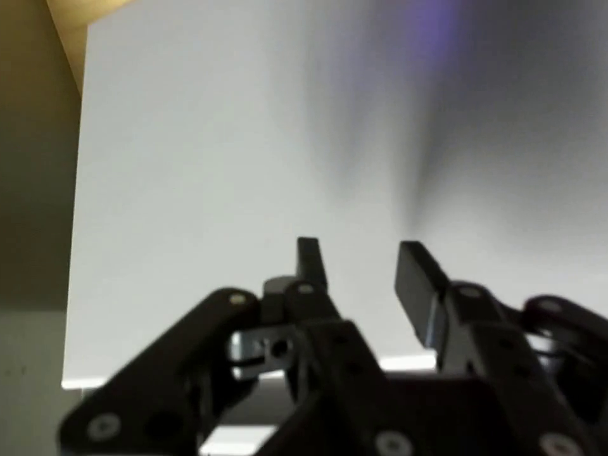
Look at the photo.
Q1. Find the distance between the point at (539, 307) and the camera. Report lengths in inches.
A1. 4.9 inches

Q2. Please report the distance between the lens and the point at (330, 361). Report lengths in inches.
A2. 3.6 inches

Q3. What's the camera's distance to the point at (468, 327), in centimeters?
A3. 10.9 centimeters

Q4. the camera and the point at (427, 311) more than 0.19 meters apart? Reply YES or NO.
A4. NO

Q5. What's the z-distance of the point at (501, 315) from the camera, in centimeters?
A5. 12.1 centimeters

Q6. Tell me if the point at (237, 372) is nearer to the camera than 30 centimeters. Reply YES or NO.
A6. YES

